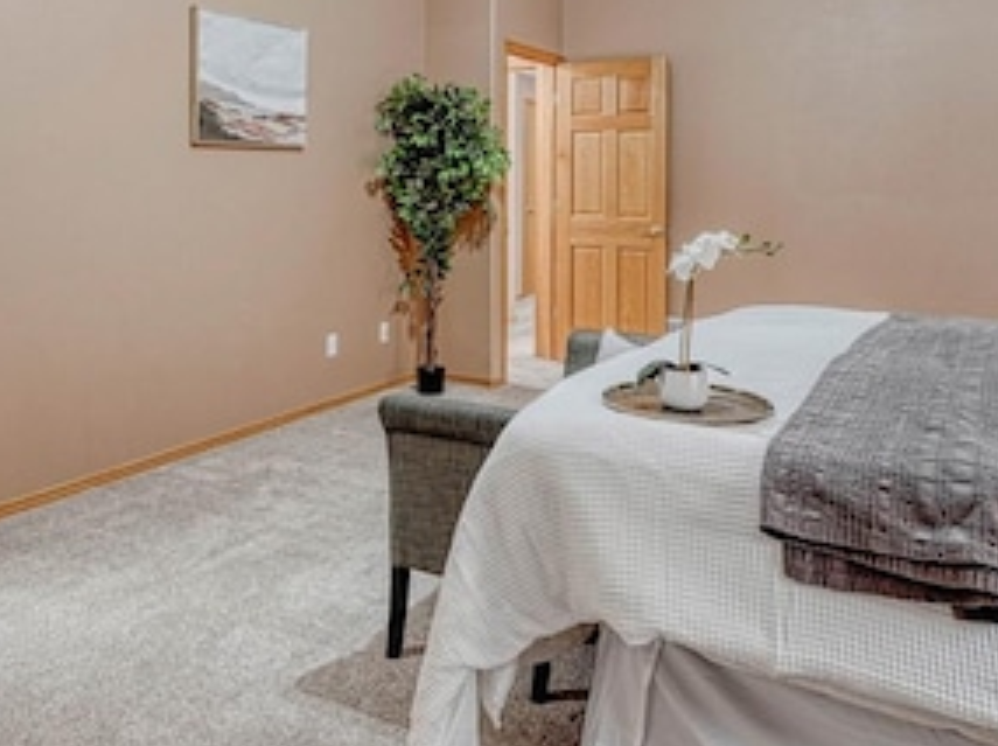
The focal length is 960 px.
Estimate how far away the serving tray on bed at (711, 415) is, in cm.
195.6
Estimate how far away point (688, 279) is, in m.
2.098
